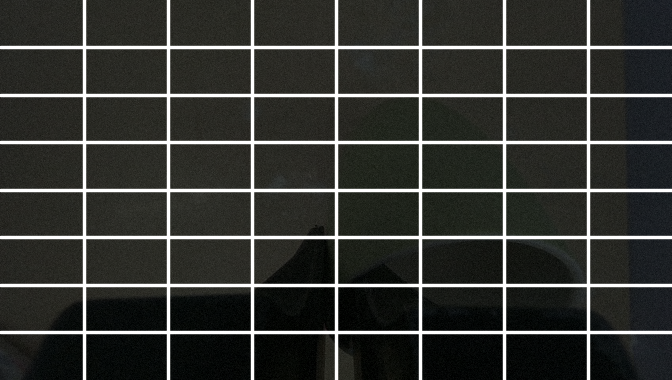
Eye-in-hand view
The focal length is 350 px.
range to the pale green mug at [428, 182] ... 0.104 m
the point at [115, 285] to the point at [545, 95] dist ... 0.435 m
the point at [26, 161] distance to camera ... 0.308 m
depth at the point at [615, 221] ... 0.319 m
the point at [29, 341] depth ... 0.334 m
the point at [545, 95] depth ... 0.302 m
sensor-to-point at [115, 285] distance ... 0.326 m
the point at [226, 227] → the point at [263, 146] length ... 0.083 m
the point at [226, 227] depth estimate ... 0.318 m
